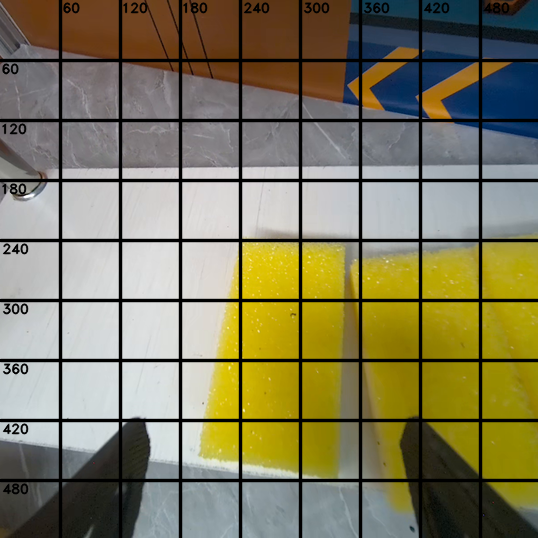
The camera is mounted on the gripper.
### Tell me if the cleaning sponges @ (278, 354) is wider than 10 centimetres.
nope

